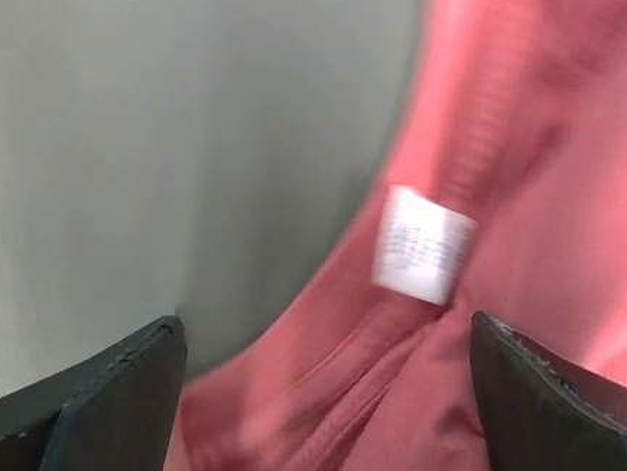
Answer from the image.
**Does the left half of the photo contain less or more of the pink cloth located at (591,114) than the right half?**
less

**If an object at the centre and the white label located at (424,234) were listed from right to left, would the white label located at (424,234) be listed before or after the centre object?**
before

